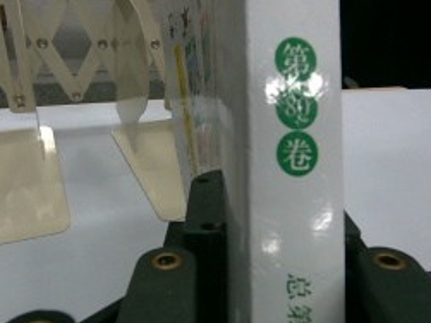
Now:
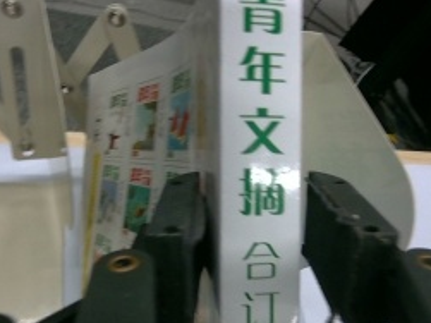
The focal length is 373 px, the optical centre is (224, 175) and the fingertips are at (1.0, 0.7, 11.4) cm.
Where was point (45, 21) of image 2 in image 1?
out of view
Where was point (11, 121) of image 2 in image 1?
[5, 74]
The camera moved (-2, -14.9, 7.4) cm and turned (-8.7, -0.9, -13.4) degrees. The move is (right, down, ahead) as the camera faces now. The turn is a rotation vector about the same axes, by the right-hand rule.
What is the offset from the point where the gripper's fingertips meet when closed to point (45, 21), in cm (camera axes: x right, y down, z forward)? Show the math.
Same point in image 1: out of view, so can't triangulate
Estimated depth: about 17.4 cm
Right of the camera = (x - centre x) * depth / focal length = (45 - 224) * 17.4 / 373 = -8.4 cm
Down from the camera = (y - centre y) * depth / focal length = (21 - 175) * 17.4 / 373 = -7.2 cm
Offset = (right, down, depth) - fingertips = (-8.4, -7.2, 17.4) - (1.0, 0.7, 11.4) = (-9.4, -7.9, 6.0) cm
Between the fingers? no
